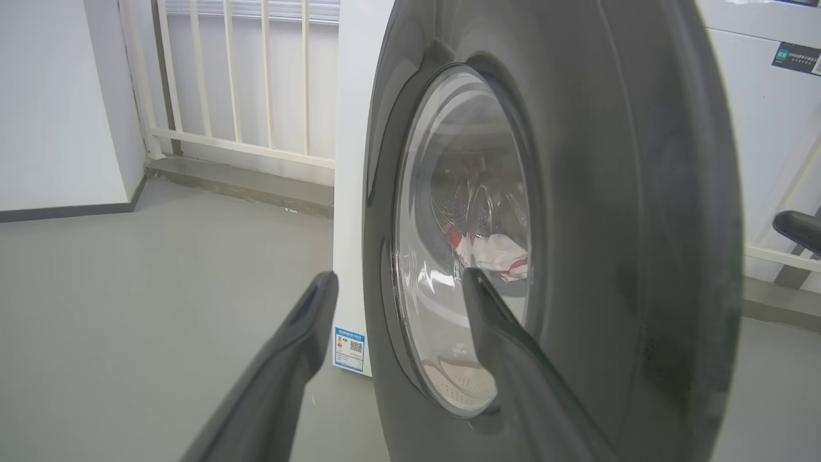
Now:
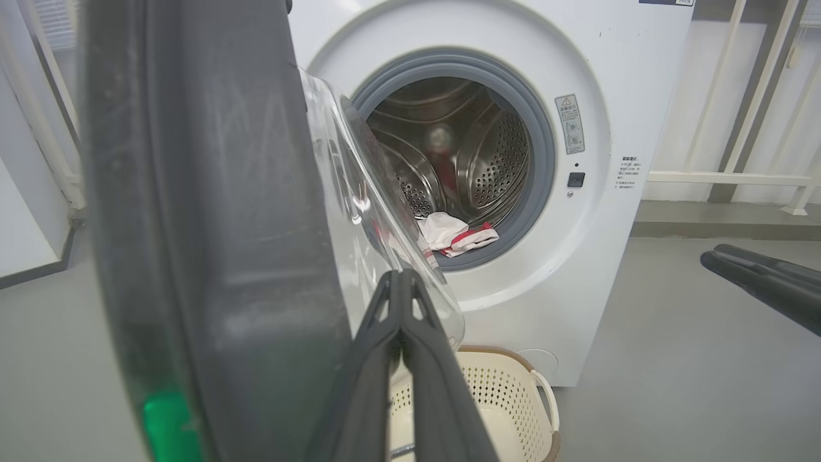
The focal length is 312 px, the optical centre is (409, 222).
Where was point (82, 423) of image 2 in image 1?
[121, 357]
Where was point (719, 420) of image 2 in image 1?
out of view
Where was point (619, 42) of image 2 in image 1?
[737, 102]
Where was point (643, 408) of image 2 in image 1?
out of view
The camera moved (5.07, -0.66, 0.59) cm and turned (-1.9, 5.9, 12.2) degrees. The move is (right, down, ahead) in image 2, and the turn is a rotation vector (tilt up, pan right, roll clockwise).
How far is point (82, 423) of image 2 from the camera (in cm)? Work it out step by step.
Same point in image 1: (121, 357)
Lens distortion: too large to triangulate
Depth ≈ 54.3 cm
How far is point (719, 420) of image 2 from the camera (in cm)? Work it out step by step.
Same point in image 1: out of view, so can't triangulate
Depth ≈ 52.7 cm
